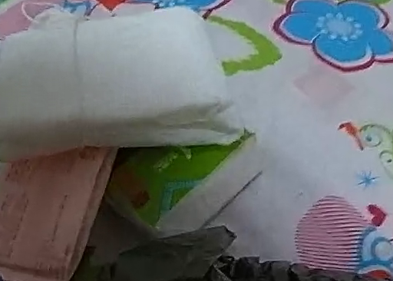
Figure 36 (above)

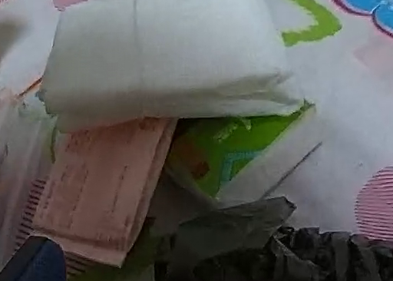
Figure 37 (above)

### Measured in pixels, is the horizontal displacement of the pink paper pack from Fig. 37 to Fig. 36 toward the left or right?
left

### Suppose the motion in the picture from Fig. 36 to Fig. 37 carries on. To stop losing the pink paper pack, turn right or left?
right

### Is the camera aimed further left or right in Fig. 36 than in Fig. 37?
right

